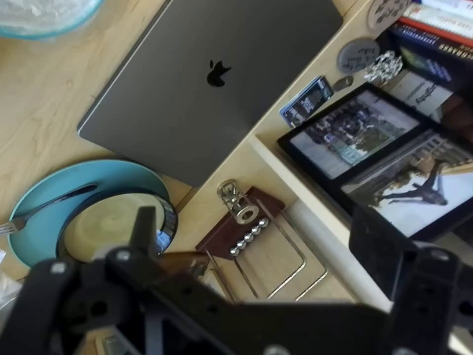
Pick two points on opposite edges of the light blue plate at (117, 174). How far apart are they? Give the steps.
Physical size ≈ 23.4 cm
Edges: (8, 238), (146, 167)
Apparent size = sqrt((146 - 8)^2 + (238 - 167)^2) = 155 px
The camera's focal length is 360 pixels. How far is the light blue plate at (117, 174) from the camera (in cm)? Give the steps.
Distance = focal length * physical size / apparent size = 360 * 23.4 / 155 = 54.3 cm
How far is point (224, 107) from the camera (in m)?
0.55
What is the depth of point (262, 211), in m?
0.73
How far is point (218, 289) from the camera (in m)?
0.82
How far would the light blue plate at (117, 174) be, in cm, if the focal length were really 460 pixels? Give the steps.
Distance = focal length * physical size / apparent size = 460 * 23.4 / 155 = 69.4 cm
